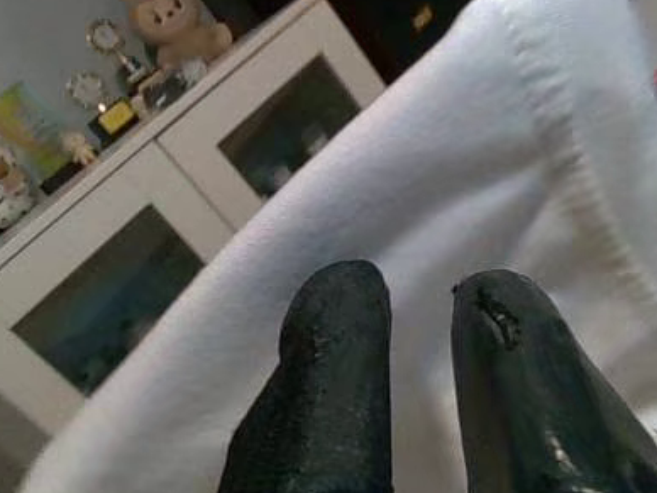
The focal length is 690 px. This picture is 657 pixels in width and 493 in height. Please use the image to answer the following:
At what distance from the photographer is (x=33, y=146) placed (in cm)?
122.6

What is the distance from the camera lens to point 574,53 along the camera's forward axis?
0.100 meters

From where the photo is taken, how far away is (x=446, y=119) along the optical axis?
101 millimetres

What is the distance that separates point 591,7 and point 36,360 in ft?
3.148

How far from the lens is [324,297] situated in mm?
87

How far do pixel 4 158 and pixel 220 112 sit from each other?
16.89 inches

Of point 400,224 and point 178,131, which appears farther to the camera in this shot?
point 178,131

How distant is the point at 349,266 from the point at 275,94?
1.033 meters

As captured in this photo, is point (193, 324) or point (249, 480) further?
point (193, 324)

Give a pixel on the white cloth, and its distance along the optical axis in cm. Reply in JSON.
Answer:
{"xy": [373, 178], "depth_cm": 10.3}

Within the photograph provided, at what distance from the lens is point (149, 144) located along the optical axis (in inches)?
39.46

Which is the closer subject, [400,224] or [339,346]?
[339,346]

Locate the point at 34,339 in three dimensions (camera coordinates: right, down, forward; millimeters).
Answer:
(-400, 128, 954)

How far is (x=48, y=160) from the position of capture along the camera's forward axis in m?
1.233

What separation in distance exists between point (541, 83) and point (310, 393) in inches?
2.39

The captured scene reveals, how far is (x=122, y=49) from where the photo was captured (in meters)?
1.325

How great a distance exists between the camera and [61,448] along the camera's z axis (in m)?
0.113

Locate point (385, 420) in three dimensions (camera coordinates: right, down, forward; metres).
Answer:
(0.006, 0.017, 0.068)
